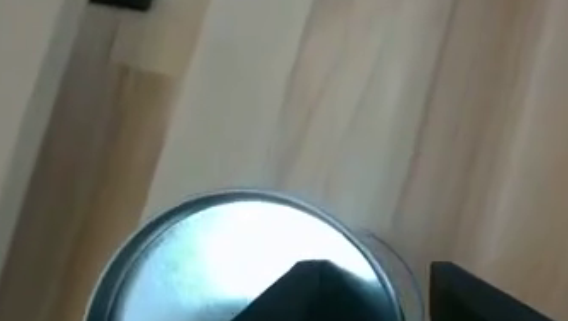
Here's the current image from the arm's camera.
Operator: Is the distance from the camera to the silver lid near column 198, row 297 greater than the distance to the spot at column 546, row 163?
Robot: no
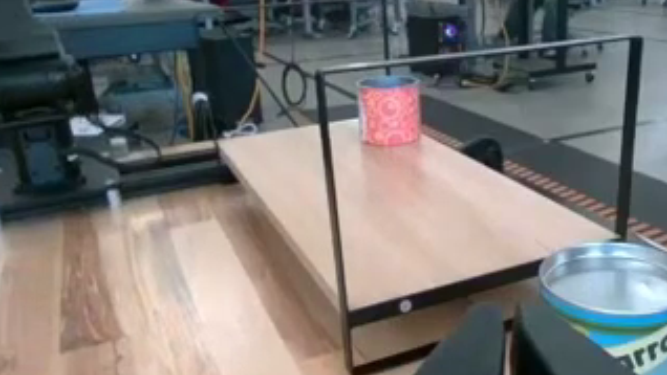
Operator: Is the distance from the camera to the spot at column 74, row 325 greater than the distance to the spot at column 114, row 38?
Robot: no
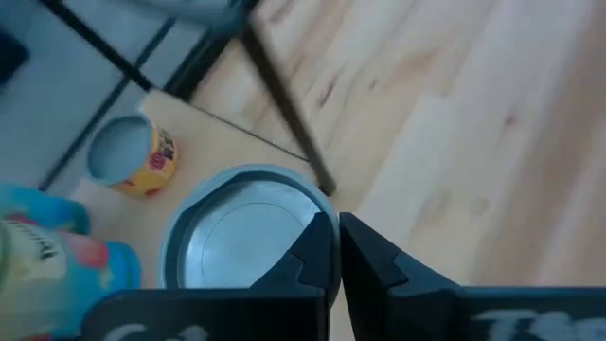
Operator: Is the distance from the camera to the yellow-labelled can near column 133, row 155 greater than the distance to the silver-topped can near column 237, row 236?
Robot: yes
